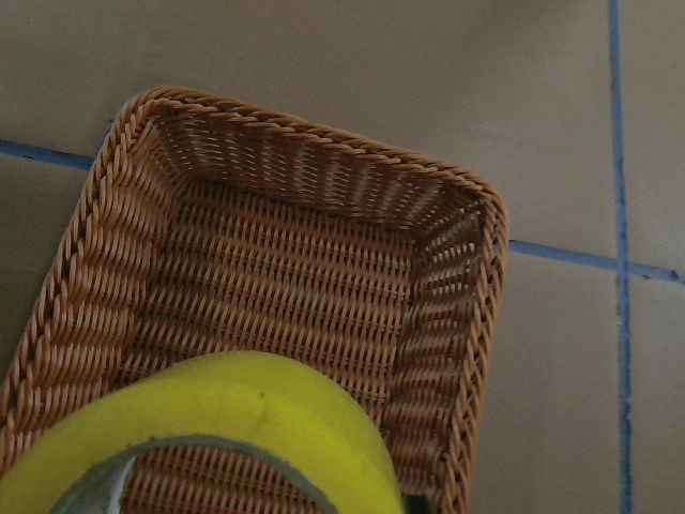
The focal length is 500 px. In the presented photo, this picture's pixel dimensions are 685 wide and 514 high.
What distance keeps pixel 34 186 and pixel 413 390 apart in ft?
0.94

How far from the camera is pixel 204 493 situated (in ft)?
1.00

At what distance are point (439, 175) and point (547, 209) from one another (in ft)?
0.44

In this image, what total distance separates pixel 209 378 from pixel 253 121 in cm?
21.7

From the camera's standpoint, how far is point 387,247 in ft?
1.17

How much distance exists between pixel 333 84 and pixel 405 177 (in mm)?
126

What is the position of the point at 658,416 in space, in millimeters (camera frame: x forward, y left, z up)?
(369, -235, -116)

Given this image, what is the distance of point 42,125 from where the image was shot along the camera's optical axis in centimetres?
34.9

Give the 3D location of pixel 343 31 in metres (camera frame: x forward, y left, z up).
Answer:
(0.411, 0.000, 0.189)

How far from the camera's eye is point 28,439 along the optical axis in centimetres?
25.5

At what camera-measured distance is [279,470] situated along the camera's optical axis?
120 mm

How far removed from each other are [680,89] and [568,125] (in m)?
0.13

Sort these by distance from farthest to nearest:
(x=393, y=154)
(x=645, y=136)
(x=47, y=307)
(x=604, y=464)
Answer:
1. (x=645, y=136)
2. (x=604, y=464)
3. (x=393, y=154)
4. (x=47, y=307)

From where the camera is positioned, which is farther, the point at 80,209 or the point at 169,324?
the point at 169,324

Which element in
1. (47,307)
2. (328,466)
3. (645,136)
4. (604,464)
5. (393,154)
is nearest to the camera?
(328,466)

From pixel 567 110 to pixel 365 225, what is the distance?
21.4cm

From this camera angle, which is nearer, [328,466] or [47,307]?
[328,466]

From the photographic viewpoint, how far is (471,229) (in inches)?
12.57

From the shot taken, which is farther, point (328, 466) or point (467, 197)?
point (467, 197)

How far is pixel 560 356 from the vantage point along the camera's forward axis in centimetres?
36.9

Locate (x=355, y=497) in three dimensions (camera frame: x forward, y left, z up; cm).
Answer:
(11.9, -0.3, -5.7)

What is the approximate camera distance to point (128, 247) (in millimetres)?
309

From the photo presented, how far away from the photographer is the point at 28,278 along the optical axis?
12.70 inches
